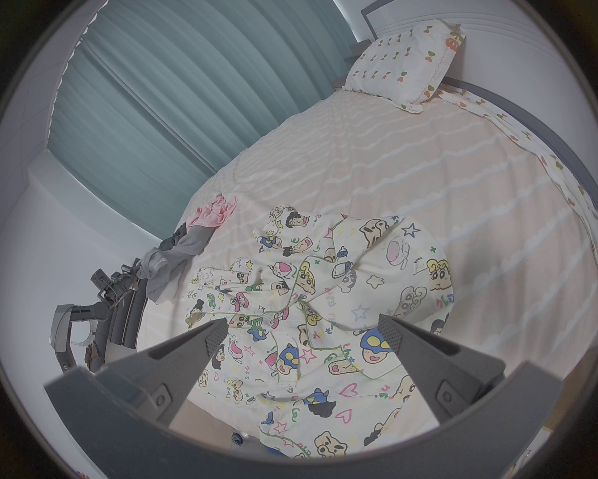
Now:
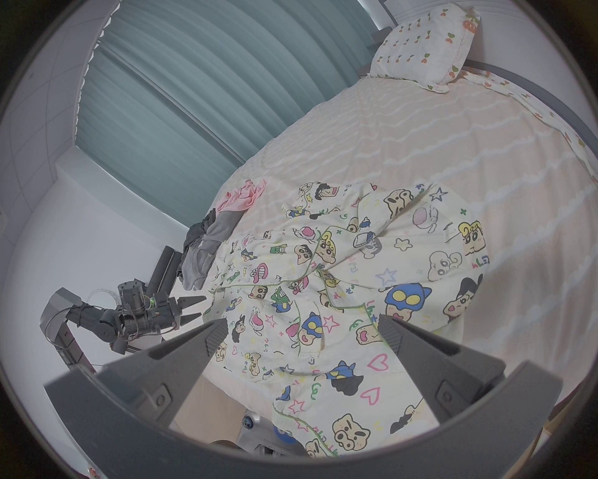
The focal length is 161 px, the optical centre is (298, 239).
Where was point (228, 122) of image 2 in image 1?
[200, 130]
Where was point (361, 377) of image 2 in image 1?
[334, 402]
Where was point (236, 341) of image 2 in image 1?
[217, 367]
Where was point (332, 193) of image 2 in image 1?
[303, 223]
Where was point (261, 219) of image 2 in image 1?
[233, 241]
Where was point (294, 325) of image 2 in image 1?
[272, 354]
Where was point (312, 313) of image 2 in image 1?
[289, 345]
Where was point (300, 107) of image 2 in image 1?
[273, 117]
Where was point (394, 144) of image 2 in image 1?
[365, 170]
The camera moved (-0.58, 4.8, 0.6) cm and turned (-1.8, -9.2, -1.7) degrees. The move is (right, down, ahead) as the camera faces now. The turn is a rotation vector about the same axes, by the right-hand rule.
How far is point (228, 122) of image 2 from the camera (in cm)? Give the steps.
Match in image 1: (200, 130)
Lens distortion: too large to triangulate
Estimated depth ≈ 118.1 cm
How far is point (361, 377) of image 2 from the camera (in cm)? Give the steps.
Match in image 1: (334, 402)
Lens distortion: too large to triangulate
Estimated depth ≈ 13.3 cm
